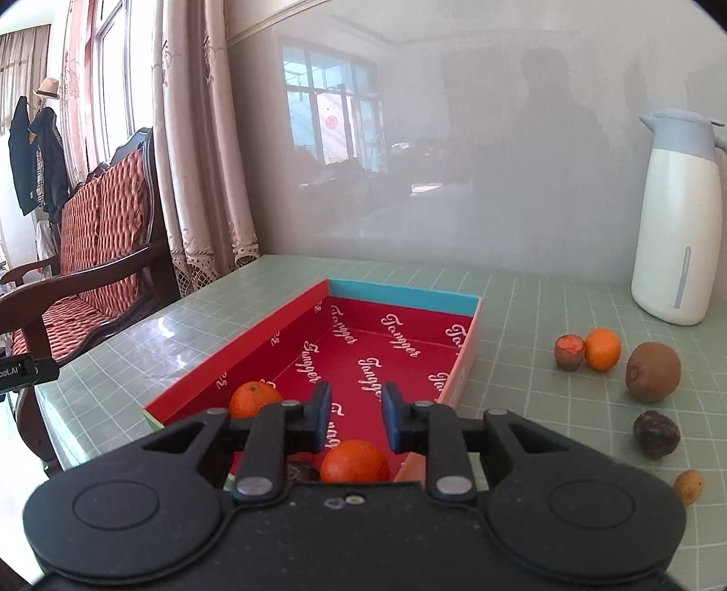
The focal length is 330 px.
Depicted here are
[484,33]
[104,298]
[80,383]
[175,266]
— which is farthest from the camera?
[104,298]

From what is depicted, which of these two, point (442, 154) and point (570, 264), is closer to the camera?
point (570, 264)

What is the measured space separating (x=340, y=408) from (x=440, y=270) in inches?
12.38

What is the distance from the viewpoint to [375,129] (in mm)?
526

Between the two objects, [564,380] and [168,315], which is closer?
[564,380]

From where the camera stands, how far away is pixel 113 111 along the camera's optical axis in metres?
1.156

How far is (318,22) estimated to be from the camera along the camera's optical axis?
18.81 inches

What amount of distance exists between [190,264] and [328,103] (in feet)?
1.446

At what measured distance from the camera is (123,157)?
0.849 metres

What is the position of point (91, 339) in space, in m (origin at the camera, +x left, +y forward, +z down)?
(0.645, 0.638, 0.077)

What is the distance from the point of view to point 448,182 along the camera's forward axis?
1.650 feet

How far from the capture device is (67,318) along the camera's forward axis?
95.2cm

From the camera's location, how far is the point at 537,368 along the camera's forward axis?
277mm

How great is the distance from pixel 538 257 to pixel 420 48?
1.277ft

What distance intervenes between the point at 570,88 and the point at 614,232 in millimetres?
224

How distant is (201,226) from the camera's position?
26.10 inches

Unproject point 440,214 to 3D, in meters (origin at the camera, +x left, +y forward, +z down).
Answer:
(-0.139, 0.532, -0.154)

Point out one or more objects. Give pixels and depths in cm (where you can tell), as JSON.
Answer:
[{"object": "cut reddish-topped fruit", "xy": [567, 352], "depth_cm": 25.4}, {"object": "red box", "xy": [400, 336], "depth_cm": 34.8}, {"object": "dark fruit", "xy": [299, 472]}]
